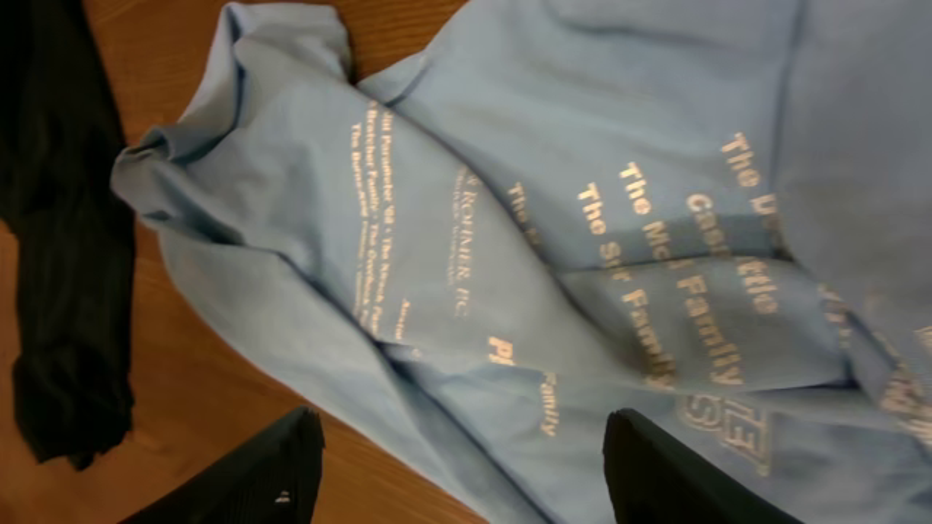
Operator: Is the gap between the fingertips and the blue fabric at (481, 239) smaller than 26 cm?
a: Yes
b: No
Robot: a
